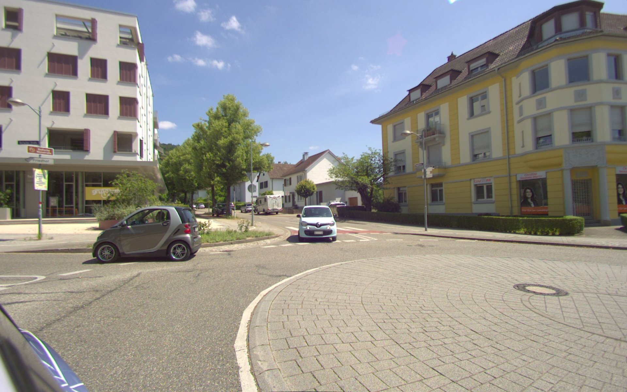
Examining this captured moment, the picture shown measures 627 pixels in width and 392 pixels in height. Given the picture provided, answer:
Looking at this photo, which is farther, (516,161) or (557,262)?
(516,161)

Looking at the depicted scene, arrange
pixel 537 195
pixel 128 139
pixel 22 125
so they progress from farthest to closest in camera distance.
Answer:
pixel 128 139, pixel 22 125, pixel 537 195

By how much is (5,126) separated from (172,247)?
24467mm

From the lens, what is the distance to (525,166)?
71.9 feet

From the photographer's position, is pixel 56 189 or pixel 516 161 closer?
pixel 516 161

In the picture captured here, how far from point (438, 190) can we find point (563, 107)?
11395 millimetres

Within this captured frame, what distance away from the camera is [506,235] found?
15739 millimetres

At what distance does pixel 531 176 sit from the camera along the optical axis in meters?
21.7

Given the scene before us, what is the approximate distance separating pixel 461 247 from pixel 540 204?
13885 mm

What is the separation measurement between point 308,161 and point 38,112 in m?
40.4

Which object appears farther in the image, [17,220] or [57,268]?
[17,220]

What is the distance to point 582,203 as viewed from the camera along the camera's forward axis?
64.8 feet

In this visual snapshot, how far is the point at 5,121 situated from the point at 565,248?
3440 centimetres

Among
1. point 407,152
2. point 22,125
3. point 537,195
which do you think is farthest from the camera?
point 407,152

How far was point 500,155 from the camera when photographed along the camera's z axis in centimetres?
2354

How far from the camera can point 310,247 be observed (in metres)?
12.2

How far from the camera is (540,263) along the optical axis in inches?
319

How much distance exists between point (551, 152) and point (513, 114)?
3999 mm

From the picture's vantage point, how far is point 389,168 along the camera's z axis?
30513mm

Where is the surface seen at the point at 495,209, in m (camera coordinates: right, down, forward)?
(13.78, 1.06, 23.99)

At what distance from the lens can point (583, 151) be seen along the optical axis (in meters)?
19.0

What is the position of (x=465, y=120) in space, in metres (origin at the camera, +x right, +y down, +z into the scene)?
(12.61, -5.85, 26.24)

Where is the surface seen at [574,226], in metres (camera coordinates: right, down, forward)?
(12.34, 1.45, 15.12)
